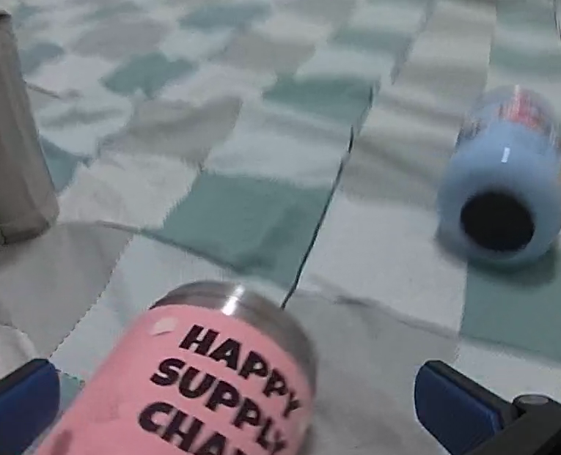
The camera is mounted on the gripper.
Is it pixel (485,371) or pixel (154,104) that's farther from the camera?
pixel (154,104)
